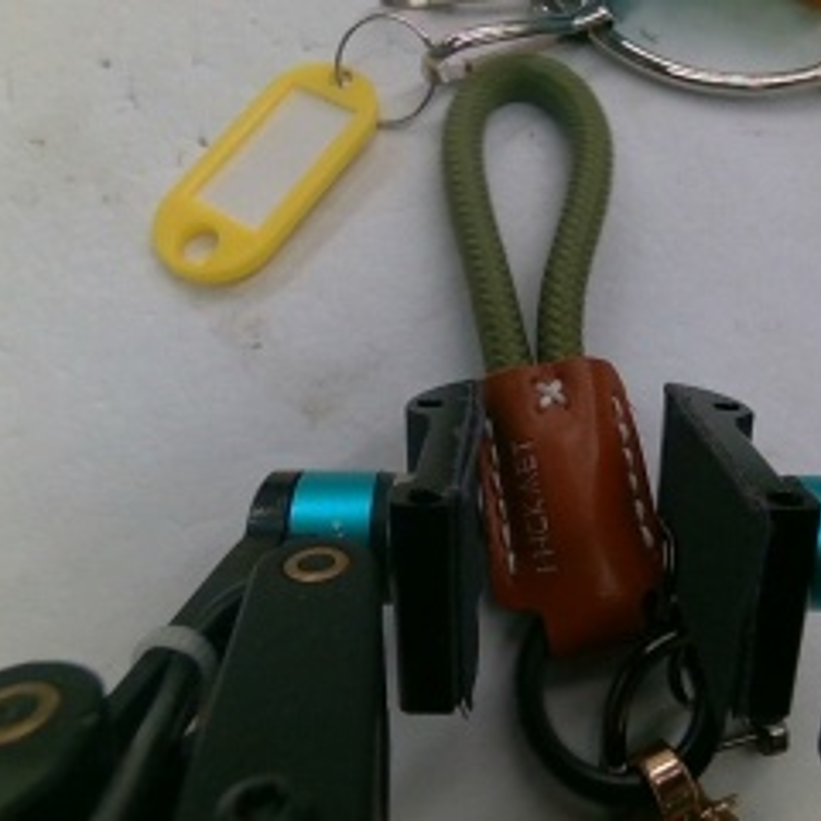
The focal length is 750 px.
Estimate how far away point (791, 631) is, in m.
0.07
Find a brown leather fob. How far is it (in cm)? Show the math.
Pixel: (576, 566)
Opposite edges: (542, 363), (593, 649)
Size in the image = sqrt((593 - 542)^2 + (649 - 363)^2) = 291 px
Physical size ≈ 4.1 cm
Distance = focal length * physical size / size in the image = 750 * 4.1 / 291 = 10.6 cm
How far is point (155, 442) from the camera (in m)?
0.11
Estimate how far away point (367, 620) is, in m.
0.06
